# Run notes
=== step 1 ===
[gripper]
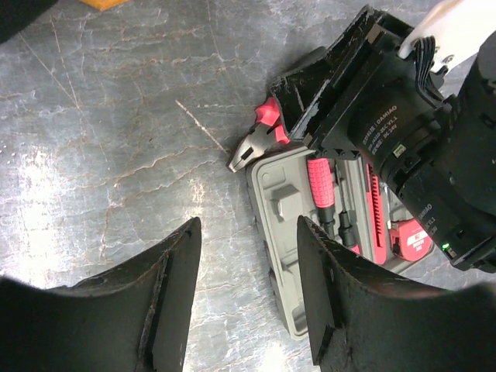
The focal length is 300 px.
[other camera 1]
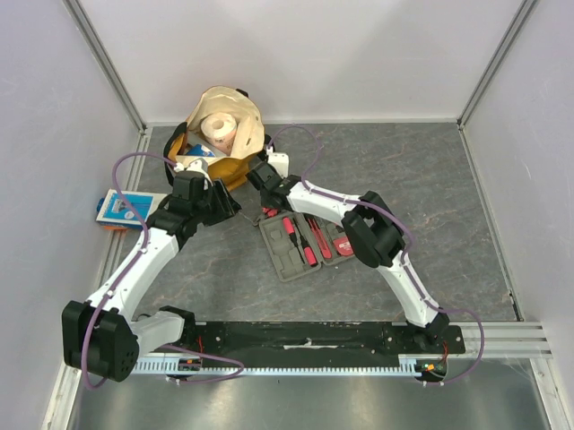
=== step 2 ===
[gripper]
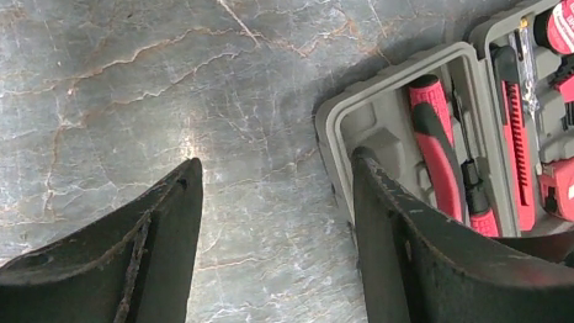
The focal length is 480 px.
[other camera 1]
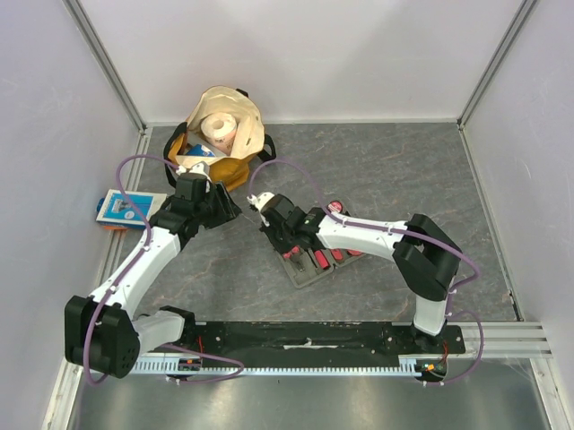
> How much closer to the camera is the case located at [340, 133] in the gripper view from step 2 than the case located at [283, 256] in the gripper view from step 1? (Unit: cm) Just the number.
4.5
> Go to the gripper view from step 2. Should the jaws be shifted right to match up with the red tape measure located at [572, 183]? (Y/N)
Y
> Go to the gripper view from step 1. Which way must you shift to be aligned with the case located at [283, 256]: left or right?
right
